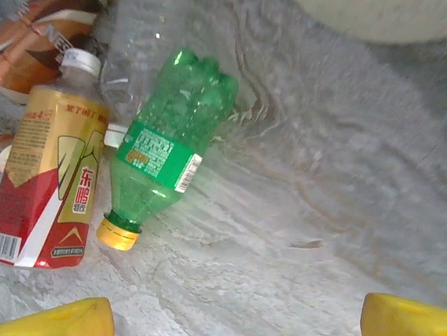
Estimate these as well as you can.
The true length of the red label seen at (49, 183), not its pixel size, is 13cm.
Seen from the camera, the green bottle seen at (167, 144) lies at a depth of 24cm.
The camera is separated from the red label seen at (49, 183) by 26cm.
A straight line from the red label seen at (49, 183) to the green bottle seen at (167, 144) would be 10cm long.
